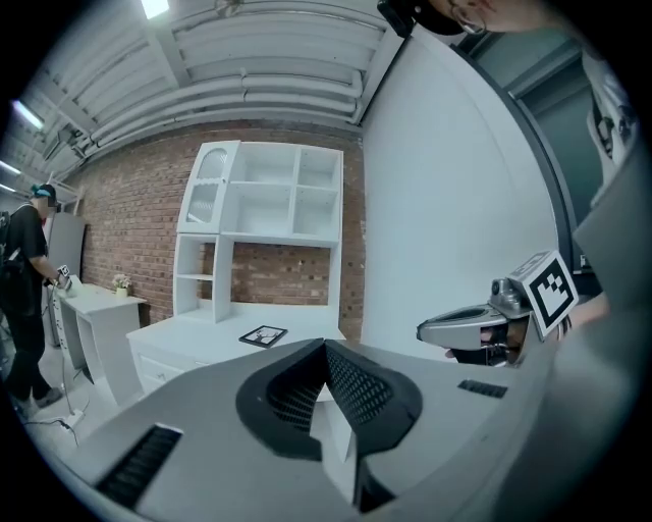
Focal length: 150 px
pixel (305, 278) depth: 1160 mm
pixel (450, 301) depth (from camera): 506 mm
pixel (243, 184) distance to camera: 817 mm
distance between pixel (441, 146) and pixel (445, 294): 670 mm
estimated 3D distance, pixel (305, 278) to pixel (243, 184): 773 mm
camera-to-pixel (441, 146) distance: 515 mm
